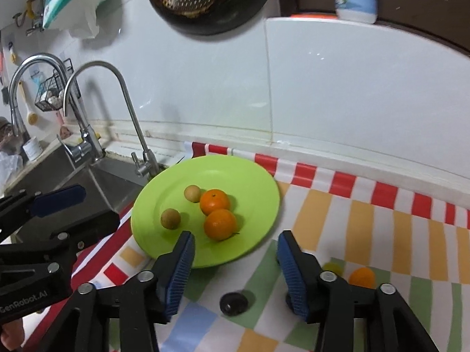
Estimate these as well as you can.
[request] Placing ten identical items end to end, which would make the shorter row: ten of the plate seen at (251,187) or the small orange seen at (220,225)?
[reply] the small orange
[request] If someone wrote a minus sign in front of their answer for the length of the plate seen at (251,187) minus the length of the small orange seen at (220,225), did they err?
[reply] yes
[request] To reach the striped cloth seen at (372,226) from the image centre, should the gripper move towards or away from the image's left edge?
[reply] away from
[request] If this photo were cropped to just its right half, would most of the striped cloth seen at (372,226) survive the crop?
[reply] yes
